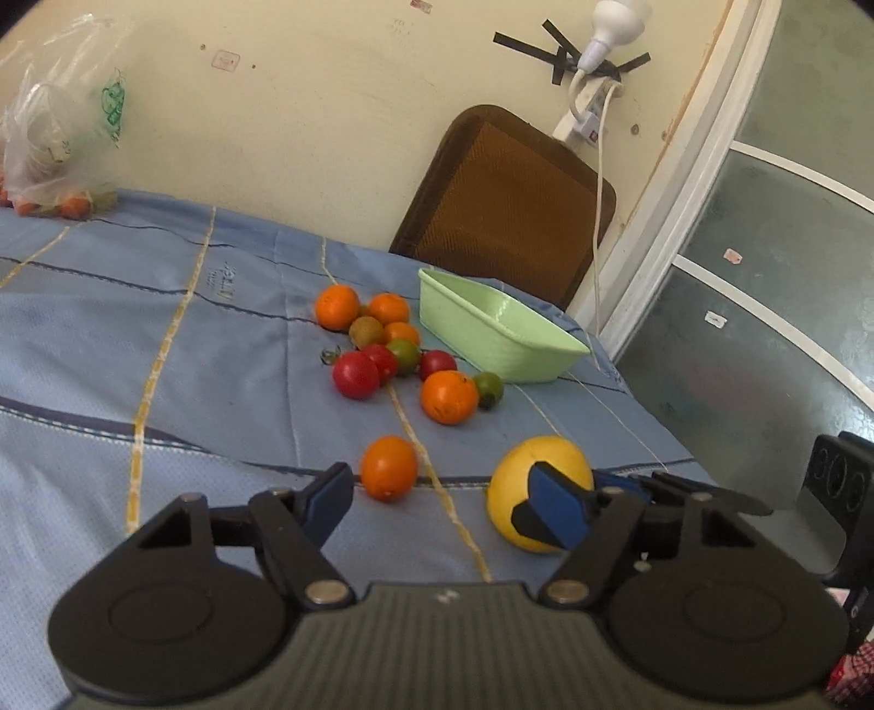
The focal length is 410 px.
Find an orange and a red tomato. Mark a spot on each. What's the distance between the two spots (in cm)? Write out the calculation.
Orange: pixel (447, 395), depth ≈ 27.1 cm
Red tomato: pixel (356, 376), depth ≈ 24.8 cm
Difference in the image plane ≈ 5.8 cm
Depth difference = 27.1 − 24.8 = 2.3 cm
Total distance = √(difference in the image plane² + depth difference²) = √(5.8² + 2.3²) = 6.2 cm
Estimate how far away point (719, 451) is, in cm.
56.0
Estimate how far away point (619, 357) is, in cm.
75.5
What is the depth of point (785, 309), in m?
0.476
